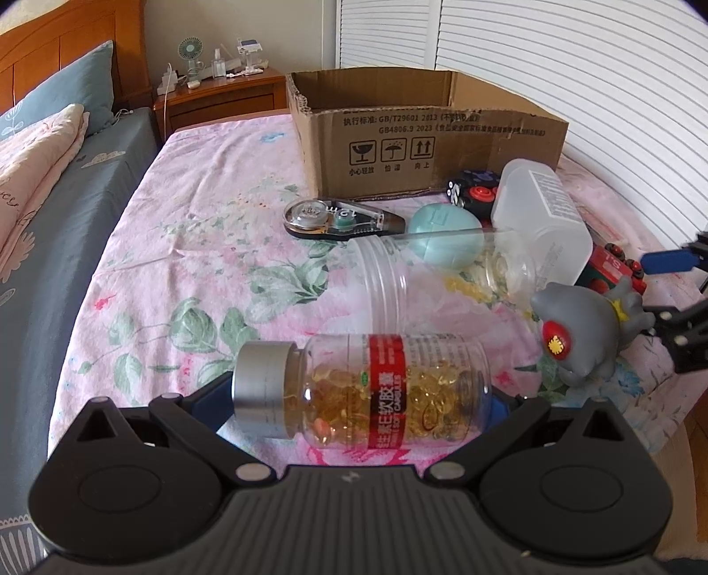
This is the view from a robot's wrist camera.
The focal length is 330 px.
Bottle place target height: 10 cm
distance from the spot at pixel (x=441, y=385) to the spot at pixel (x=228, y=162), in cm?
31.6 cm
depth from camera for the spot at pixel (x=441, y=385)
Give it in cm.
10.9 cm
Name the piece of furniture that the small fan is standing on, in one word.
Nightstand
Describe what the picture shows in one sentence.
A gripper holds a clear bottle of yellow softgel capsules with a silver cap above a table with a floral cloth, on which sit an open cardboard box, a clear plastic jar, a gray toy and other small items, with a bed and a nightstand behind.
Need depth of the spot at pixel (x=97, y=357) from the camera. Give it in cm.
15.7 cm
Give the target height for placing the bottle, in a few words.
10 cm
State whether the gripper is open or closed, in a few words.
Partly open, gripping a bottle
